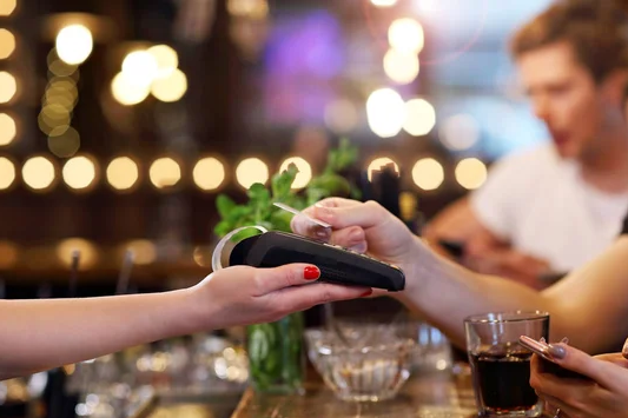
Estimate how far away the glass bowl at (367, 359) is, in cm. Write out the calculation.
Opposite edges: (307, 352), (414, 352)
Physical size ≈ 16.6 cm
Size in the image = 414 - 307 = 107 px
Focal length ≈ 1030 px
Depth = focal length × physical size / size in the image = 1030 × 16.6 / 107 = 159.8 cm
